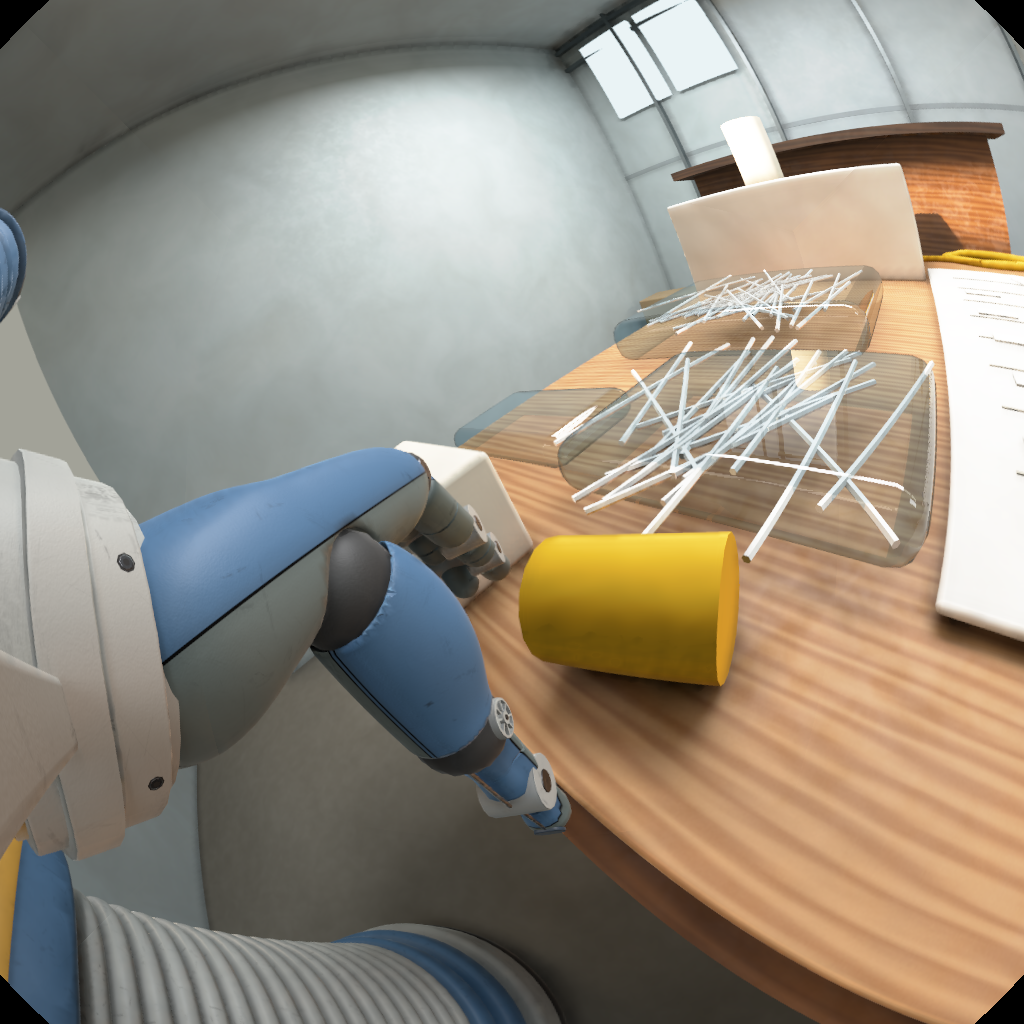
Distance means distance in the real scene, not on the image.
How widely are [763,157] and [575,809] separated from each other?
156.0cm

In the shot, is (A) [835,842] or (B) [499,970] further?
(B) [499,970]

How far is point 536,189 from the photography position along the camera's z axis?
190.3 centimetres

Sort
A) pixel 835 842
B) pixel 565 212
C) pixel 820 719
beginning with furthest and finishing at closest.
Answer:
pixel 565 212 → pixel 820 719 → pixel 835 842

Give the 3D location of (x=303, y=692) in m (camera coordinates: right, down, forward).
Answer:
(-0.930, 0.805, 1.575)

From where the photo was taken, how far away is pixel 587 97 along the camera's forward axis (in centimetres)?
187.2

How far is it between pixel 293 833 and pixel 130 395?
173.2cm

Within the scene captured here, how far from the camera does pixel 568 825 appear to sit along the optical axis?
235 mm

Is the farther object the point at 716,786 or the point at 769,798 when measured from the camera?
the point at 716,786

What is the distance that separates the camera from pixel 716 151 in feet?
5.397

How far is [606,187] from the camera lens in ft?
7.100

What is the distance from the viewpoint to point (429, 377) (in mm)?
1846

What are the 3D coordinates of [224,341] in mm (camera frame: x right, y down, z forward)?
(-1160, -688, 1300)

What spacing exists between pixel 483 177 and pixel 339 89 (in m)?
0.950

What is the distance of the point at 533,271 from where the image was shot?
6.631 feet

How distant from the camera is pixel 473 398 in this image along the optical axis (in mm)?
1996

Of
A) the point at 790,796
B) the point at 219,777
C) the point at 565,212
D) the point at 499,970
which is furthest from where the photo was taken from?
the point at 565,212

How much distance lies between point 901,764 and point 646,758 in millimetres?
152

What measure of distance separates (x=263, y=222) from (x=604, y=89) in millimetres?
2394

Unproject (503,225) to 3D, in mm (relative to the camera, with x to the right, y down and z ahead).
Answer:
(-45, -1529, 1858)

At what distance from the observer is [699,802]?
6.62 inches

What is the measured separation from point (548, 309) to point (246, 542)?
2.356m
